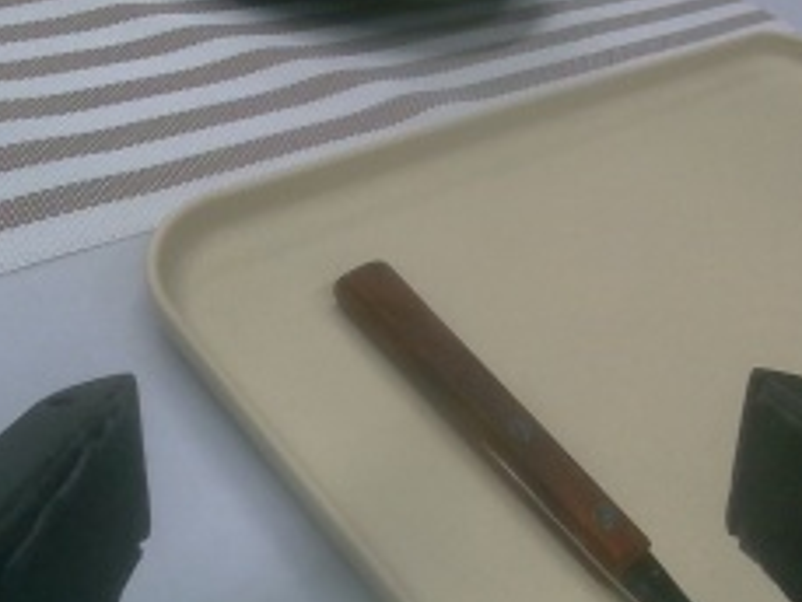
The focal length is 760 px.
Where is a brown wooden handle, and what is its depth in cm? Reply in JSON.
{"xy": [383, 306], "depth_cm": 19.6}
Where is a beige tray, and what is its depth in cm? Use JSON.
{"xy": [712, 218], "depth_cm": 27.6}
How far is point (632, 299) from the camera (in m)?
0.235
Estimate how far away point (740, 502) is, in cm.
9.4
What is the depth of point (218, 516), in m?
0.161
